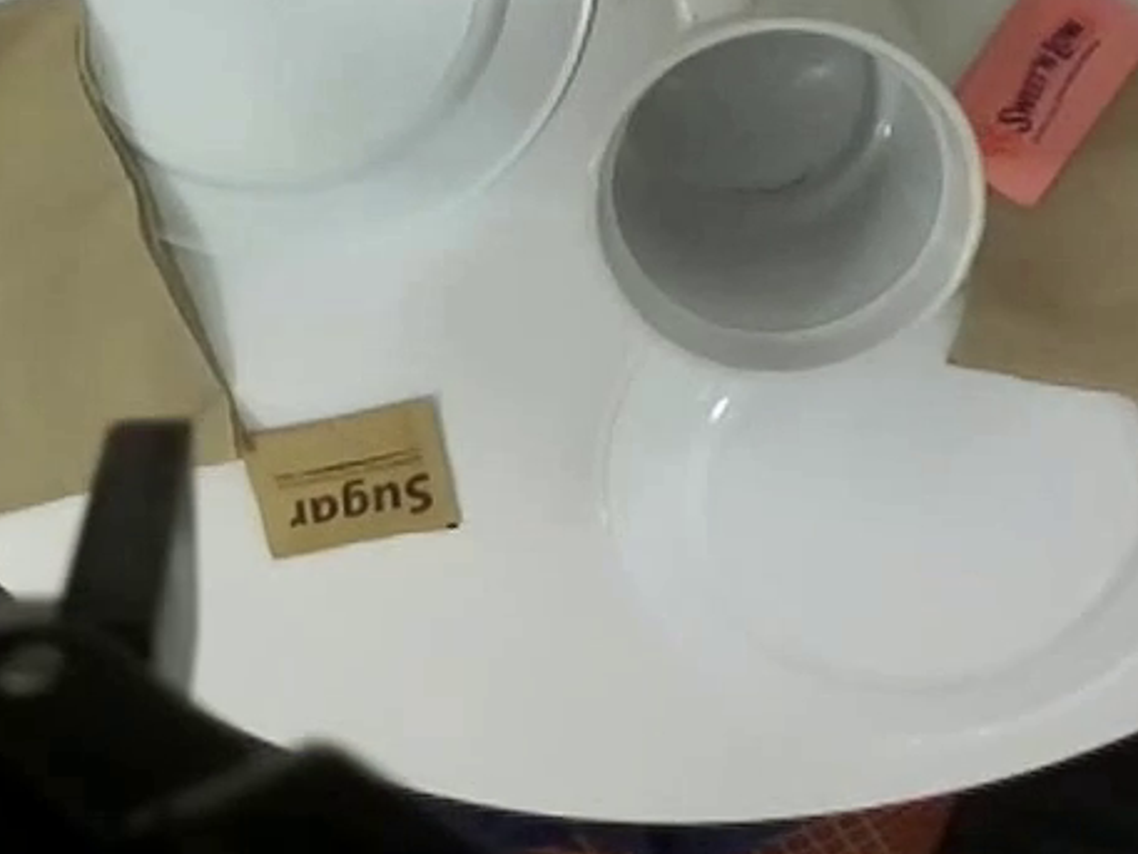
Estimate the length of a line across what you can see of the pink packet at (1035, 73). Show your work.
Physical size ≈ 3.8 cm
Endpoints: (989, 40), (1098, 120)
Apparent size = √((1098 − 989)² + (120 − 40)²) = 135 px
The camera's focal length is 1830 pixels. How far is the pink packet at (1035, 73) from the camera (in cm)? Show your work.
Depth = focal length × physical size ÷ apparent size = 1830 × 3.8 ÷ 135 = 51.5 cm
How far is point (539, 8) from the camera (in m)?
0.51
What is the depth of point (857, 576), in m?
0.57
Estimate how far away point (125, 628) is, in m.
0.12
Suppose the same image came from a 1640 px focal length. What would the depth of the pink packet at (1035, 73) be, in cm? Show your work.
Depth = focal length × physical size ÷ apparent size = 1640 × 3.8 ÷ 135 = 46.2 cm
